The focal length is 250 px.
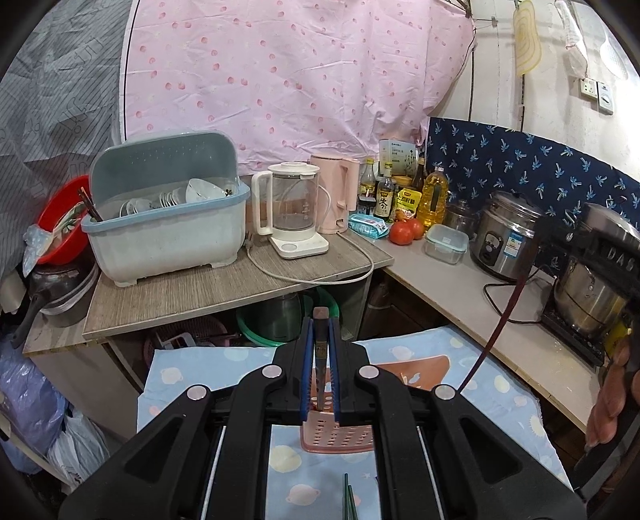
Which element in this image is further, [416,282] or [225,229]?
[416,282]

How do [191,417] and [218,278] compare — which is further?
[218,278]

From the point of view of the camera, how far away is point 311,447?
0.271 metres

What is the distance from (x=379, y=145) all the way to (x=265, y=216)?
691 millimetres

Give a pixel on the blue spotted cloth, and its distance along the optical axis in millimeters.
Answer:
(500,384), 362 millimeters

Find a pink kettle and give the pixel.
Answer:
(336, 192)

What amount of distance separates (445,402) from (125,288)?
24.76 inches

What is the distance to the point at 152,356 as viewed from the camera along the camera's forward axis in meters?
0.580

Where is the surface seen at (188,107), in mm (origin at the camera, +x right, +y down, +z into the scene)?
(-377, -434, 528)

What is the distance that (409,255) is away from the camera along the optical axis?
753 millimetres

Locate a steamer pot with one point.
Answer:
(592, 296)

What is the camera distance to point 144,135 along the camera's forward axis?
1.624ft

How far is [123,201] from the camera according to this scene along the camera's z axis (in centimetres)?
51.5

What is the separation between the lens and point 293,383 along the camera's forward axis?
74mm

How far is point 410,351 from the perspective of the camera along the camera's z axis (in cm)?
46.3

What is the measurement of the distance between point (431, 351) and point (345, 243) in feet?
1.304

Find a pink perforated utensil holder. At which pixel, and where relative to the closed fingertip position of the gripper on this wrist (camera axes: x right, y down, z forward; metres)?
(338,434), offset (0.022, 0.174, 0.109)

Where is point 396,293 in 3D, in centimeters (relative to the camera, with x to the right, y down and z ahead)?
(26.5, 11.9, 83.1)

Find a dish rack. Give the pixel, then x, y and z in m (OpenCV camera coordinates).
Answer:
(164,224), at (-0.311, -0.070, 0.418)

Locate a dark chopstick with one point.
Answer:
[320,352]

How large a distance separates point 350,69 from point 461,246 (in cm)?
75.3

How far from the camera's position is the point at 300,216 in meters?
0.647

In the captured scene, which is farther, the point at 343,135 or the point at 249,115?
the point at 343,135
